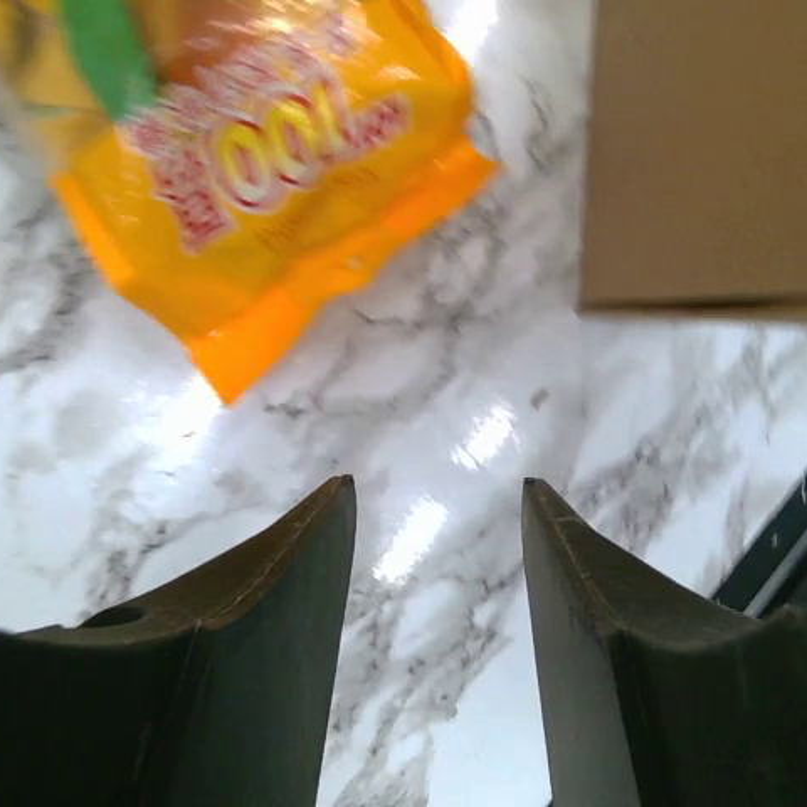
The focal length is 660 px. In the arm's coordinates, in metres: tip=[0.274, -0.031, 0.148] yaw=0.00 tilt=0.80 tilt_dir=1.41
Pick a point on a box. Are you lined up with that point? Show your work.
Box: at (791, 152)
Going straight down, the gripper lands at: (400, 428)
Gap right in the picture ≈ 0.081 m
Gap up in the picture ≈ 0.077 m
Picture right, in the arm's axes = (cos(yaw), sin(yaw)) = (cos(0.00), sin(0.00)) = (1.000, 0.000)
Picture up, in the arm's axes = (-sin(yaw), cos(yaw)) = (0.000, 1.000)
Move = gap right * picture right + gap up * picture up = 0.081 * (1.000, 0.000) + 0.077 * (0.000, 1.000) = (0.081, 0.077) m
Target = tip + move = (0.274, -0.031) + (0.081, 0.077) = (0.355, 0.046) m
Length of the move = sqrt(0.081^2 + 0.077^2) = 0.112 m
Lined up (within 0.02 m)? 0.112 >= 0.02, so no
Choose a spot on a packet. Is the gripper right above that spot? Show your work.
Packet: at (246, 152)
Going straight down, the gripper lands at: (400, 428)
Gap right in the picture ≈ -0.049 m
Gap up in the picture ≈ 0.091 m
Picture right, in the arm's axes = (cos(yaw), sin(yaw)) = (cos(0.00), sin(0.00)) = (1.000, 0.000)
Picture up, in the arm's axes = (-sin(yaw), cos(yaw)) = (0.000, 1.000)
Move = gap right * picture right + gap up * picture up = -0.049 * (1.000, 0.000) + 0.091 * (0.000, 1.000) = (-0.049, 0.091) m
Target = tip + move = (0.274, -0.031) + (-0.049, 0.091) = (0.225, 0.060) m
Length of the move = sqrt((-0.049)^2 + 0.091^2) = 0.103 m
Lined up (within 0.02 m)? 0.103 >= 0.02, so no
